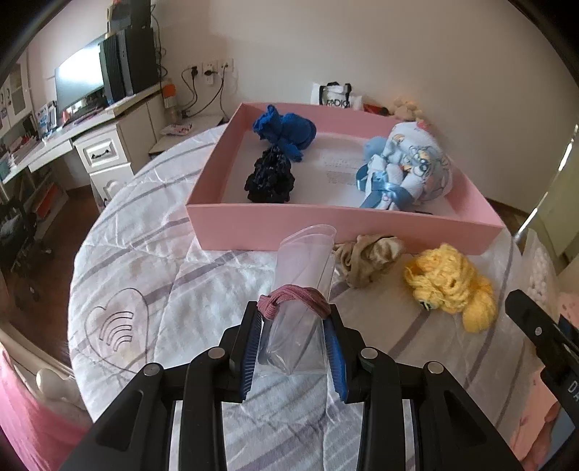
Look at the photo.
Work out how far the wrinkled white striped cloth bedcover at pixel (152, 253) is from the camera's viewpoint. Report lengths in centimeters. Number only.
18.0
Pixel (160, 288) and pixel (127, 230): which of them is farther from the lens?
pixel (127, 230)
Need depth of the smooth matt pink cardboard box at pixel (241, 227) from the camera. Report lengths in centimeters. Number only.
17.2
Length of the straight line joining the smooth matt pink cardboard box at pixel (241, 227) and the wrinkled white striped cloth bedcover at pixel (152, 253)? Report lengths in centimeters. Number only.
9.1
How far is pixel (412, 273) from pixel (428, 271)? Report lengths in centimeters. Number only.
1.6
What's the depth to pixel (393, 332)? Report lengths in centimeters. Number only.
15.6
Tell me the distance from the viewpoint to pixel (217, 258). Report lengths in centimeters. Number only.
18.3
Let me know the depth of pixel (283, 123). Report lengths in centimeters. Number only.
26.3
